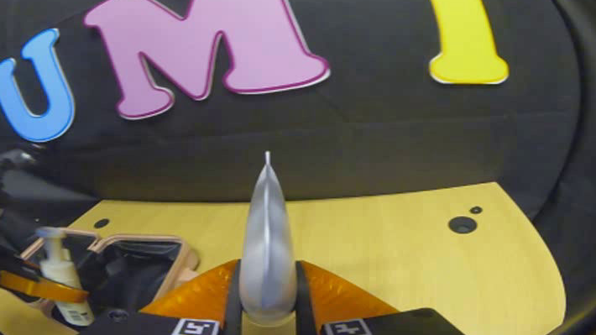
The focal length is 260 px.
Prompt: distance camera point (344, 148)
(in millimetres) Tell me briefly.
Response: The camera sees point (344, 148) at a depth of 443 millimetres.

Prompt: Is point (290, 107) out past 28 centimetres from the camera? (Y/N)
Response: Y

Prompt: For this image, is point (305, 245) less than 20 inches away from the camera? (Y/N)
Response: Y

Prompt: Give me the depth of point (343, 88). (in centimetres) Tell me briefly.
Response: Point (343, 88) appears at a camera distance of 36.4 centimetres.

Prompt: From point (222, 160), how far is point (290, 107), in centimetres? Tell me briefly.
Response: From point (222, 160) to point (290, 107) it is 18.1 centimetres.

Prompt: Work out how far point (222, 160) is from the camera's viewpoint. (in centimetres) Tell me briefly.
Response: The camera is separated from point (222, 160) by 46.8 centimetres.

